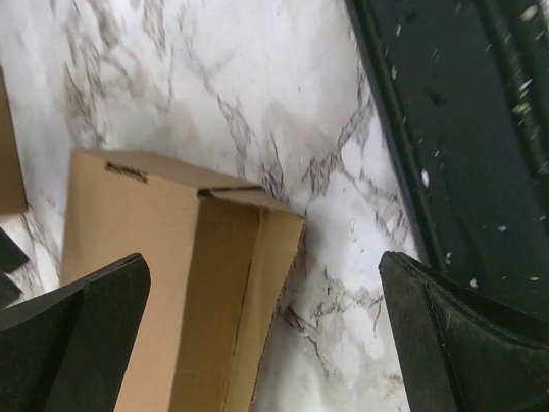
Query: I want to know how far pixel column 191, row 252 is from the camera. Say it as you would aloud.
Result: Seventeen centimetres
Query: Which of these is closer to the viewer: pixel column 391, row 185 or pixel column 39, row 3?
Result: Pixel column 391, row 185
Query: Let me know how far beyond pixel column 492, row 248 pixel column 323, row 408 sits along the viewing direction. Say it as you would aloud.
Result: Four centimetres
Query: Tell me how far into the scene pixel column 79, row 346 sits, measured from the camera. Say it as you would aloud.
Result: Ten centimetres
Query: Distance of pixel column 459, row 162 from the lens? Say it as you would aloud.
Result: Sixteen centimetres
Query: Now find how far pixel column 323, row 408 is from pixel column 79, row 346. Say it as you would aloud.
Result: Fourteen centimetres
